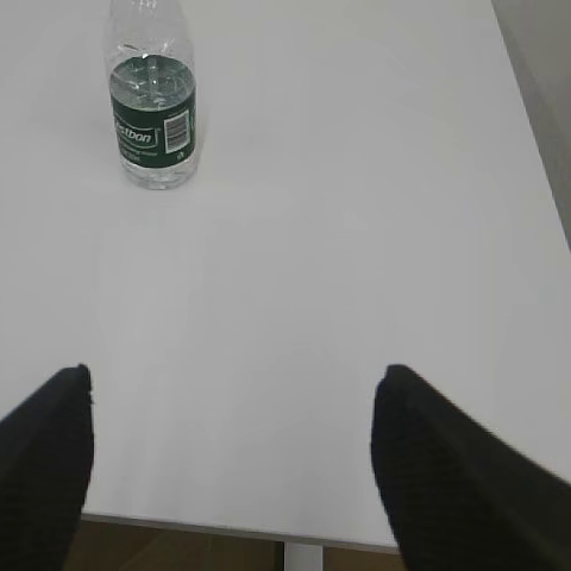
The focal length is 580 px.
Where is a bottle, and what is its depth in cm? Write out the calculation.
Pixel: (152, 100)
Endpoints: (110, 97), (195, 91)
Size in pixels = sqrt((195 - 110)^2 + (97 - 91)^2) = 85 px
Physical size: about 5.7 cm
Depth = focal length * physical size / size in pixels = 580 * 5.7 / 85 = 38.9 cm
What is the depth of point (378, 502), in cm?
31.7
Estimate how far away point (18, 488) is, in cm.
7.9
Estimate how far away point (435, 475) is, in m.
0.087
